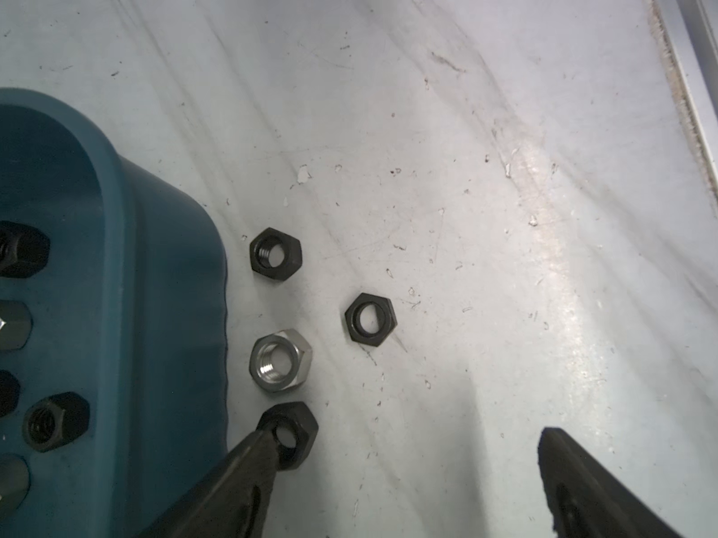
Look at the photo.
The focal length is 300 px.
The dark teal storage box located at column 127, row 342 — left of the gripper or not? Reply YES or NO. YES.
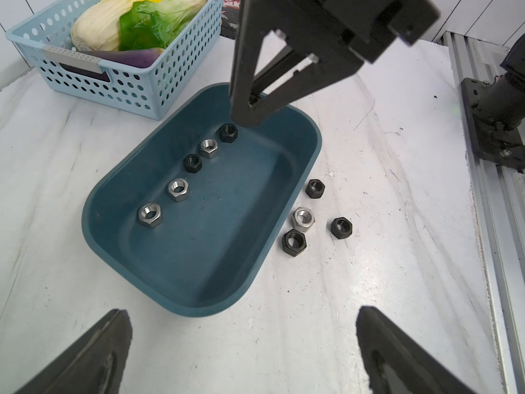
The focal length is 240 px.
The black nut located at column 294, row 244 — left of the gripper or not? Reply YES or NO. NO.
